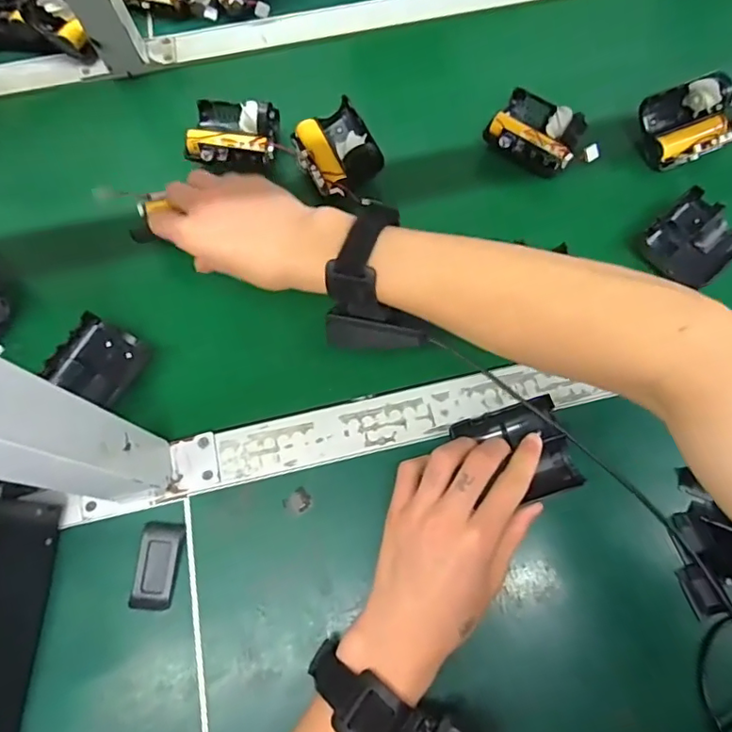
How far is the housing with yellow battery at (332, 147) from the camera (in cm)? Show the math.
Endpoints: (306, 118), (353, 197)
True size ≈ 8.4 cm
Size in the image = √((353 − 306)² + (197 − 118)²) = 92 px
Focal length ≈ 530 px
Depth = focal length × true size / size in the image = 530 × 8.4 / 92 = 48.4 cm
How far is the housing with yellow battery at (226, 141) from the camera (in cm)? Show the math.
Endpoints: (185, 137), (279, 137)
True size ≈ 8.8 cm
Size in the image = 279 − 185 = 94 px
Depth = focal length × true size / size in the image = 530 × 8.8 / 94 = 49.6 cm
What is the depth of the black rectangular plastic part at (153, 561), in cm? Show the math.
Endpoints: (166, 522), (149, 610)
True size ≈ 6.2 cm
Size in the image = √((166 − 149)² + (610 − 522)²) = 90 px
Depth = focal length × true size / size in the image = 530 × 6.2 / 90 = 36.5 cm
